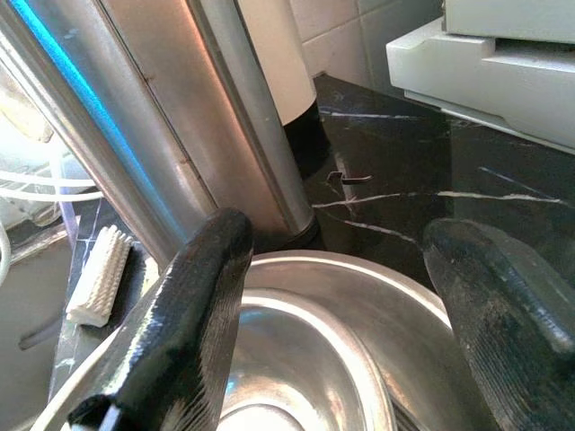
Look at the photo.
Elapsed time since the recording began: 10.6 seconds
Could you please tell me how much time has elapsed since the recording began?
10.6 seconds have elapsed since the recording began.
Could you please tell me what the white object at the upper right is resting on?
It is resting on the dark counter with pale veins.
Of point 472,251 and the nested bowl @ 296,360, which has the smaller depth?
point 472,251
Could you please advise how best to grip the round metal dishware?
Gently, by the rim.
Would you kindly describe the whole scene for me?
Two dark gripper fingers reach over round, shiny metal dishware on a black counter with pale veins. A tall metallic bin-like container stands behind it, with a white object at the upper right and a tiled wall at the back. On the left there is a white textured block near what looks like a sink.
